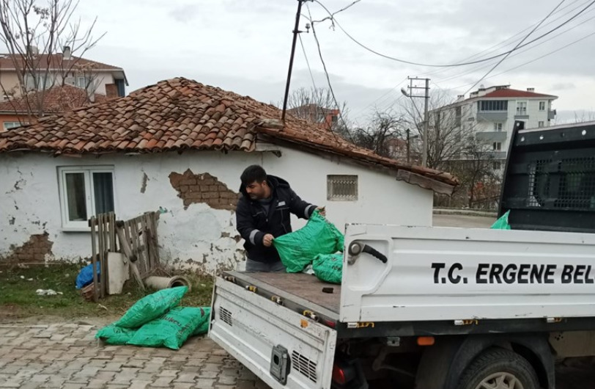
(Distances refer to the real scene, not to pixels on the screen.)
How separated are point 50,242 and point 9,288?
1.55 m

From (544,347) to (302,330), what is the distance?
183 cm

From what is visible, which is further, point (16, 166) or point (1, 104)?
point (1, 104)

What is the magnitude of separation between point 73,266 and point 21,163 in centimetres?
228

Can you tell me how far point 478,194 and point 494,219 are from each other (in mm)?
5534

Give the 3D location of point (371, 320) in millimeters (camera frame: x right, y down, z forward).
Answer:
(441, 745, 2709)

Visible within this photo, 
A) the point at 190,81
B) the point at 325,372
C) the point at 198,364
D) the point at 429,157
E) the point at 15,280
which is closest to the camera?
the point at 325,372

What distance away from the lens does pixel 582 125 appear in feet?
14.1

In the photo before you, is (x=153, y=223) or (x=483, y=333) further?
(x=153, y=223)

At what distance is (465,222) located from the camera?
2127 centimetres

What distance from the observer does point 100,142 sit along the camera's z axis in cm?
861

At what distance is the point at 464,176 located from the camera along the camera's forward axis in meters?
28.6

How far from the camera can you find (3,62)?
33.3 m

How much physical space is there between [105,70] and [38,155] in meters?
29.0

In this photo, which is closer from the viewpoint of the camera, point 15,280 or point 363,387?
point 363,387

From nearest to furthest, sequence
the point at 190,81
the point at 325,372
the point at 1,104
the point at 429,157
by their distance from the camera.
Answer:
the point at 325,372 < the point at 190,81 < the point at 1,104 < the point at 429,157

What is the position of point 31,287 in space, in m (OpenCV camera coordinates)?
(-4.49, 1.56, 7.70)

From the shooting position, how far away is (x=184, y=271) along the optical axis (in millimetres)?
8656

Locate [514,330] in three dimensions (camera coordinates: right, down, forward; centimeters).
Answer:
(148, 93, 312)

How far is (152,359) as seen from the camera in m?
4.70

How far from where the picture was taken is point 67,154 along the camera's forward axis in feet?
28.1

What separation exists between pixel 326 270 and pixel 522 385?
1660 mm

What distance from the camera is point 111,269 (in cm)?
683
